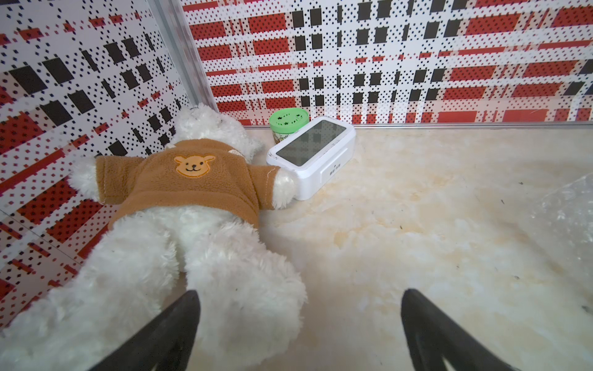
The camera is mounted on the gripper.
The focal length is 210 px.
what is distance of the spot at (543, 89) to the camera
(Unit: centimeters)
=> 36.6 centimeters
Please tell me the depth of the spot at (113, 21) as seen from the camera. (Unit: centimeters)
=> 29.2 centimeters
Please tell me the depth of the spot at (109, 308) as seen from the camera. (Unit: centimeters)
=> 12.5 centimeters
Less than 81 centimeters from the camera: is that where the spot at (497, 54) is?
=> yes
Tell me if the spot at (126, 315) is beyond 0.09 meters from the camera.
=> yes
